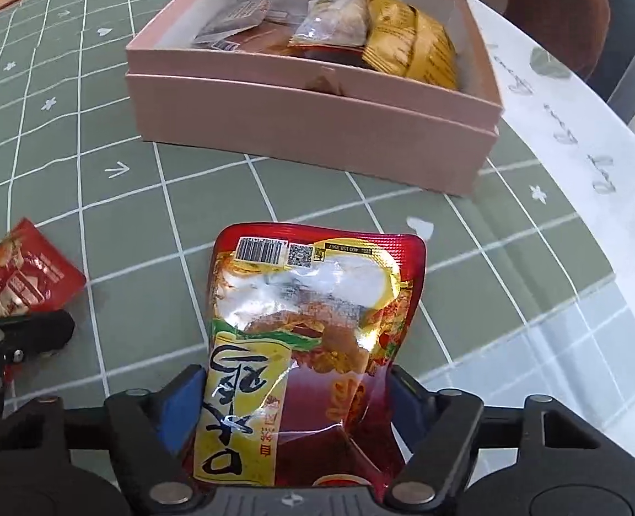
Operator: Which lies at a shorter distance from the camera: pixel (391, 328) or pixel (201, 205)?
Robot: pixel (391, 328)
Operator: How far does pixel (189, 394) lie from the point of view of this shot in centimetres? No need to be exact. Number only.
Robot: 11
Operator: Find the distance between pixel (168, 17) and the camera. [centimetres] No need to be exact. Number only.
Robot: 21
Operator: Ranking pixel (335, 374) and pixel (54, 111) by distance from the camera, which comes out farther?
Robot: pixel (54, 111)
